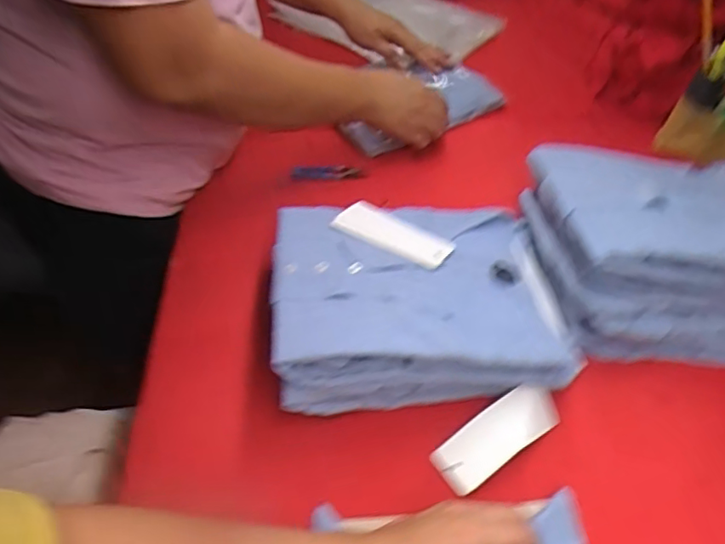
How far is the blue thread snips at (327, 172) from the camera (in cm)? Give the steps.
Edges: (290, 173), (364, 173)
Actual size ≈ 9.8 cm
Apparent size = 364 - 290 = 74 px
Focal length ≈ 570 px
Distance = focal length · actual size / apparent size = 570 · 9.8 / 74 = 75.5 cm
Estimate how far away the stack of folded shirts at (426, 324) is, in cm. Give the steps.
Edges: (269, 359), (582, 359)
Actual size ≈ 30.6 cm
Apparent size = 582 - 269 = 313 px
Distance = focal length · actual size / apparent size = 570 · 30.6 / 313 = 55.7 cm
